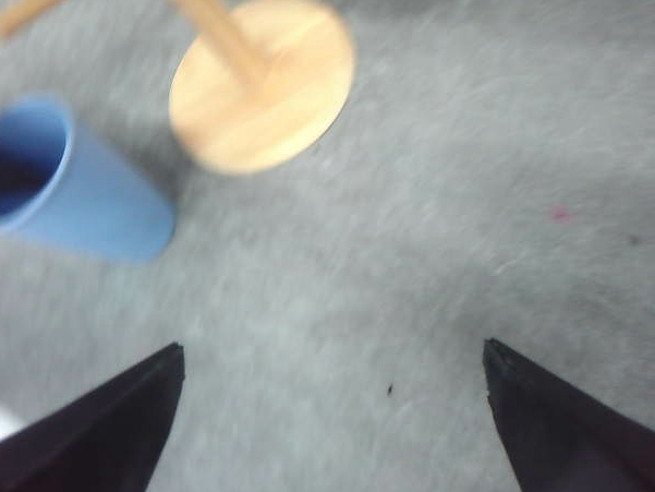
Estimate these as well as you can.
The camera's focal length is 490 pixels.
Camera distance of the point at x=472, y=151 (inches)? 11.8 in.
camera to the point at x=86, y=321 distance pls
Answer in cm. 36.0 cm.
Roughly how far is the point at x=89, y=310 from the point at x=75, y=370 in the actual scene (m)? 0.042 m.
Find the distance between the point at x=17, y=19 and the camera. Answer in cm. 21.8 cm.
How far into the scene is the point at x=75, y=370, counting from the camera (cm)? 34.9 cm.
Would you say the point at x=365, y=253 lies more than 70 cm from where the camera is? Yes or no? No.
